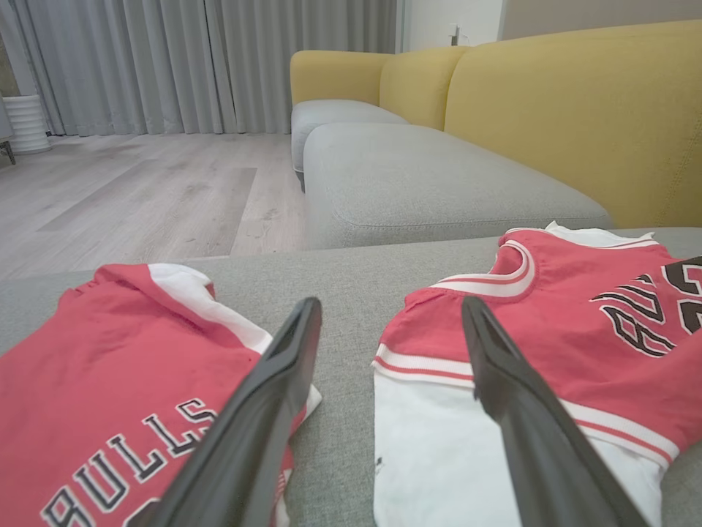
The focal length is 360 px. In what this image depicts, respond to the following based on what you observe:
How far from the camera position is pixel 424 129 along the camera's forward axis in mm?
1352

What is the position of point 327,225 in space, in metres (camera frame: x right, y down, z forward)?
(-0.038, -0.066, 0.631)

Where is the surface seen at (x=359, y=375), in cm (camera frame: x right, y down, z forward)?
(0.5, 6.7, 21.1)

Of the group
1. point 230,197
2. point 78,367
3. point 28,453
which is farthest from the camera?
point 230,197

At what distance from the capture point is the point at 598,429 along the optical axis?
0.512 feet

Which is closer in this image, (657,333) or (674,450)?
(674,450)

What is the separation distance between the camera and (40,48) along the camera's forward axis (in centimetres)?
291.7

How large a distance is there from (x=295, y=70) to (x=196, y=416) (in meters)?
2.810

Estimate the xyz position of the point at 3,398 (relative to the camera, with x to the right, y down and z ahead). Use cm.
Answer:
(-14.6, 5.7, 15.6)

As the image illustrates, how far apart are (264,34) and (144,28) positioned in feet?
2.985

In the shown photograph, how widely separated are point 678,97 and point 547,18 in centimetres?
99.2

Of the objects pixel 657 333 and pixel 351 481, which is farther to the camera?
pixel 657 333

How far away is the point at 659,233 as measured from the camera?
44.0 cm

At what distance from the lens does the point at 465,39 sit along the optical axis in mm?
1920

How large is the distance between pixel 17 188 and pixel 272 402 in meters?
2.445

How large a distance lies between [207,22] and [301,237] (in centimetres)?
264.9

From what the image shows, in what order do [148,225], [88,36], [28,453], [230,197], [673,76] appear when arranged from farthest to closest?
1. [88,36]
2. [230,197]
3. [148,225]
4. [673,76]
5. [28,453]

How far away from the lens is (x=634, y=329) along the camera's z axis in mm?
207

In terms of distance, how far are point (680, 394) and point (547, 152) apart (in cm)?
87.0

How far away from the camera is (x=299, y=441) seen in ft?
0.574

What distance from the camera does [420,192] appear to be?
635mm

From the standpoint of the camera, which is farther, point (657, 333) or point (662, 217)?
point (662, 217)

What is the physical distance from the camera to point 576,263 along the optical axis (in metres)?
0.308
